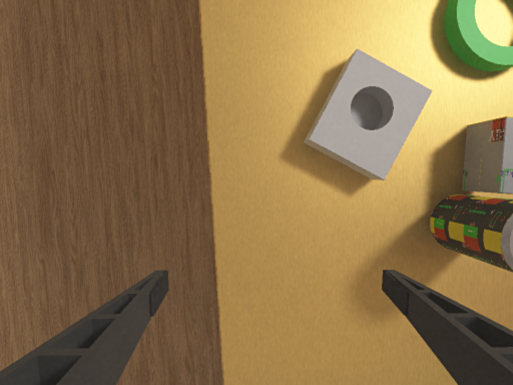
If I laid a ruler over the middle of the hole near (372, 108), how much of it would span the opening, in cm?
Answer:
4.7 centimetres
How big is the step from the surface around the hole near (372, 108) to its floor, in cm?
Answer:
3.1 centimetres
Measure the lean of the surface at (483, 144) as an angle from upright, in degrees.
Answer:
0°
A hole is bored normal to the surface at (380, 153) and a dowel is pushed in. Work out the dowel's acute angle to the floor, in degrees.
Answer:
90°
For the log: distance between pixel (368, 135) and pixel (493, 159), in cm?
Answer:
13.0 centimetres
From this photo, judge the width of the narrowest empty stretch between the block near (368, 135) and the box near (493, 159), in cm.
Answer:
6.8 centimetres
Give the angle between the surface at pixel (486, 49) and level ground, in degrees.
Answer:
0°
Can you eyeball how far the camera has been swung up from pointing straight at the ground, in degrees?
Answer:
3°
